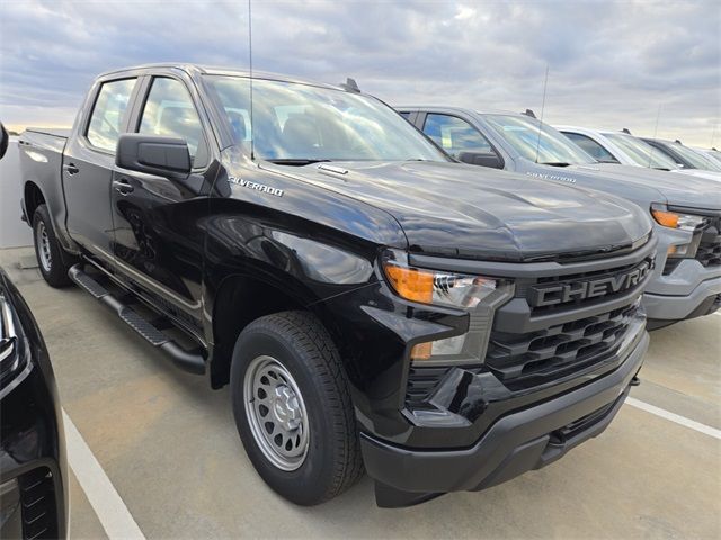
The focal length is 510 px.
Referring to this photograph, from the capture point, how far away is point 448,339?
65.7 inches

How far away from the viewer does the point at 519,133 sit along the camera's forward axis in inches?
217

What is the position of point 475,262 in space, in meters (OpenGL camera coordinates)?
(0.38, 0.02, -1.68)

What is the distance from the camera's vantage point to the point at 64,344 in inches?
151

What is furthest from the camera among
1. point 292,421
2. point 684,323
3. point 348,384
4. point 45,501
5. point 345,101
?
point 684,323

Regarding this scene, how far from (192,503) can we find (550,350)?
1673 millimetres

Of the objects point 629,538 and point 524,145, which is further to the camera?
point 524,145

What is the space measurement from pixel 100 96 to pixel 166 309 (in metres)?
2.05

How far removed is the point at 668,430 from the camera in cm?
312

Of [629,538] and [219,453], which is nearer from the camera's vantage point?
[629,538]

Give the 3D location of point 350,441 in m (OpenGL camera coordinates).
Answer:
(-0.04, -0.64, -1.92)

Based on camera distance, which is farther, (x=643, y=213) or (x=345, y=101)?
(x=345, y=101)

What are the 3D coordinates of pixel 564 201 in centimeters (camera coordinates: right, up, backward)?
(89, 30, -222)

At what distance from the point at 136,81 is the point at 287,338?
245 centimetres

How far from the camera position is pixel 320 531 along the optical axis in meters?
2.16

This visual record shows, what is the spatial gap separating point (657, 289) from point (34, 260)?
253 inches

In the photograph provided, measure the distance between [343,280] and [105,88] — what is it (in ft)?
10.8

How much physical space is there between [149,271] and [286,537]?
5.81ft

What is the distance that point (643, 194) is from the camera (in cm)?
409

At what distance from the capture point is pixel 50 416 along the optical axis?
1.45 metres

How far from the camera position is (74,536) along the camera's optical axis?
207 cm

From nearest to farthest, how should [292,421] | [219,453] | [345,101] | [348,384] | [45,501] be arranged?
1. [45,501]
2. [348,384]
3. [292,421]
4. [219,453]
5. [345,101]

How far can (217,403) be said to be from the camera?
311 cm
